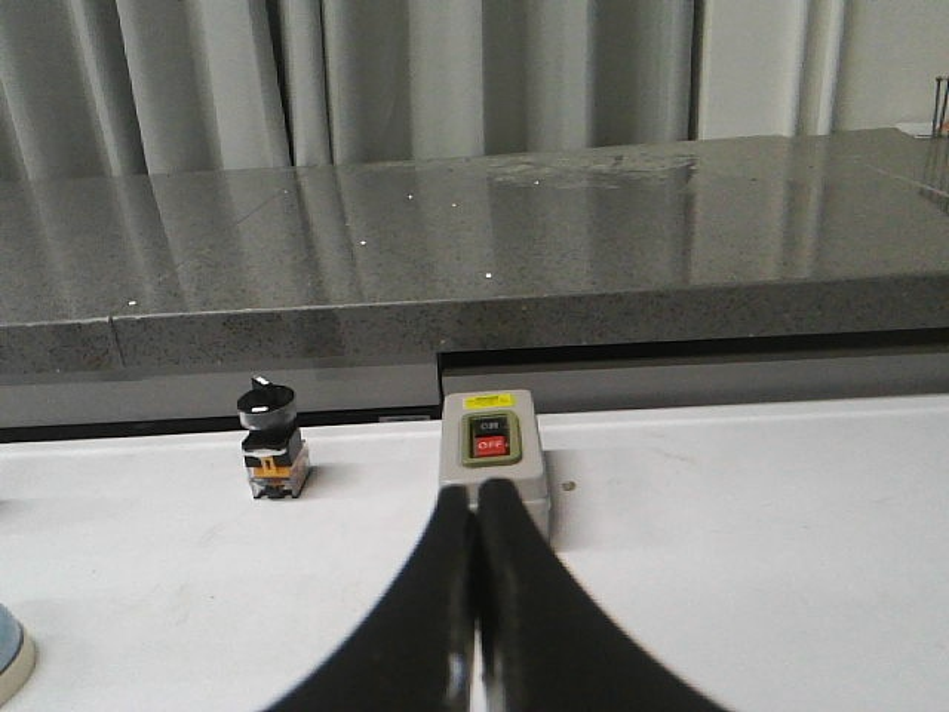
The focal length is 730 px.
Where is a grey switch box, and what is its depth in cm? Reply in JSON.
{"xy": [490, 426], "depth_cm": 42.7}
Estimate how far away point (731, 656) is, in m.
0.330
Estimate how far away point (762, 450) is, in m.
0.480
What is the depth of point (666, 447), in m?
0.491
